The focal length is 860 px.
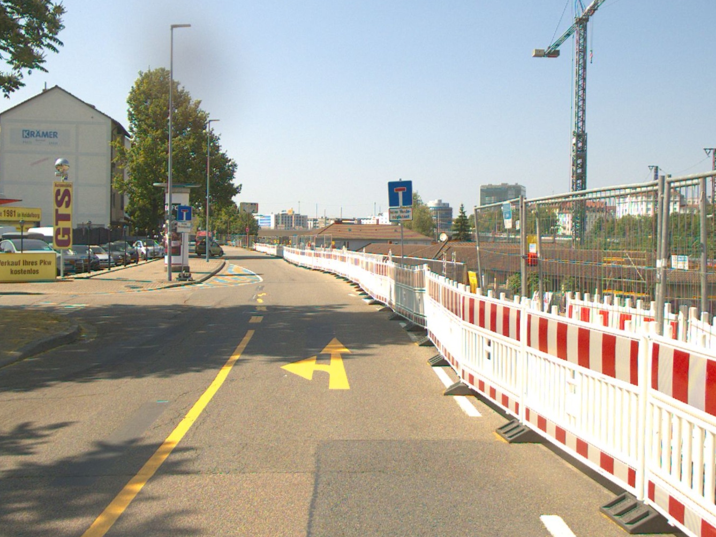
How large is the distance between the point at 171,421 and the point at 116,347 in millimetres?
6262

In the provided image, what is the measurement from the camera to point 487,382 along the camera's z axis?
8428 millimetres

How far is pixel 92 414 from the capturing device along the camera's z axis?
8.40 meters

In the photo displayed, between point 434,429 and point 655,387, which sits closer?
point 655,387

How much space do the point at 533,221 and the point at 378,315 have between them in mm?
9588

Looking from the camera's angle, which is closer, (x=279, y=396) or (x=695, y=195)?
(x=695, y=195)

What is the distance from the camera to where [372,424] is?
7.60 m

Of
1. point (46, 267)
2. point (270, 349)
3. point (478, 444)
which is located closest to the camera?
point (478, 444)

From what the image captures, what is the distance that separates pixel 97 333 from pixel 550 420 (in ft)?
37.5

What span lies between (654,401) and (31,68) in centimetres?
1877

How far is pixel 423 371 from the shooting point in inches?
426

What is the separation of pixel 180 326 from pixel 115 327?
1375mm

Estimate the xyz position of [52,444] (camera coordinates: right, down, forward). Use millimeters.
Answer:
(-2509, 1373, 7087)

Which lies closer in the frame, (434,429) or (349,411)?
(434,429)

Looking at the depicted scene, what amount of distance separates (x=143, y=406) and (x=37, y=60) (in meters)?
13.5

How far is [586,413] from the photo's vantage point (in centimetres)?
599

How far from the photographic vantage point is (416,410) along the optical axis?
27.2 ft

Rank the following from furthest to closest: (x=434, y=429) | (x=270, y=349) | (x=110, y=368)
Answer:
(x=270, y=349)
(x=110, y=368)
(x=434, y=429)

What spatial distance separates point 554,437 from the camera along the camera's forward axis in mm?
6618

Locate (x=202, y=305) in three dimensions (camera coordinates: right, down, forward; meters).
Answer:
(-4.04, 0.92, 22.42)

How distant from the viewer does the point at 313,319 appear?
17.8m

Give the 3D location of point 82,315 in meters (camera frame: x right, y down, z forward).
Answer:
(-6.16, 1.00, 19.28)

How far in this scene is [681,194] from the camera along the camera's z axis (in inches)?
242
